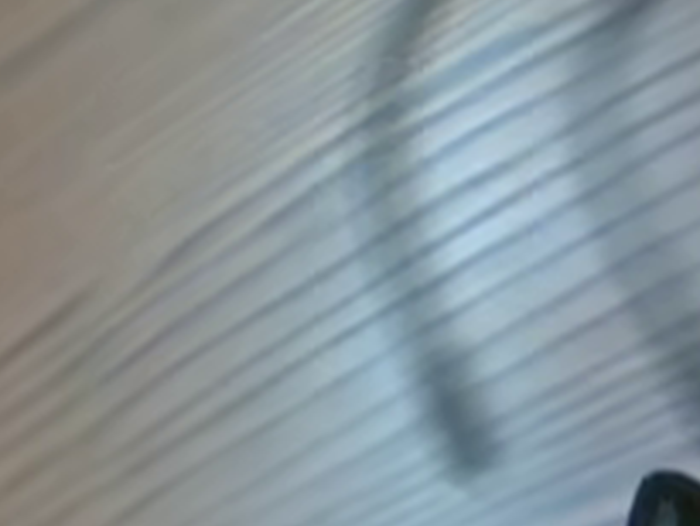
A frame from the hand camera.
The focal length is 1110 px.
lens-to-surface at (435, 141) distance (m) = 0.347
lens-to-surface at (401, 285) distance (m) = 0.351
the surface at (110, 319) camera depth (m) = 0.377
